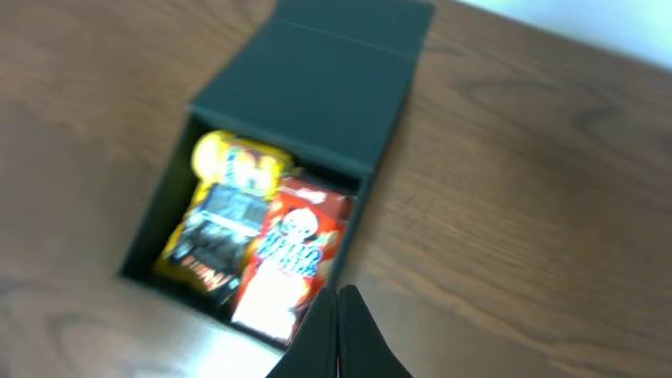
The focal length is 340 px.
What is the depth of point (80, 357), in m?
0.40
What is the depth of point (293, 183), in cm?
31.8
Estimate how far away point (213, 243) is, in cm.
36.6
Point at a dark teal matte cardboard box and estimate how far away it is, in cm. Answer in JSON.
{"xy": [307, 93], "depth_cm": 36.6}
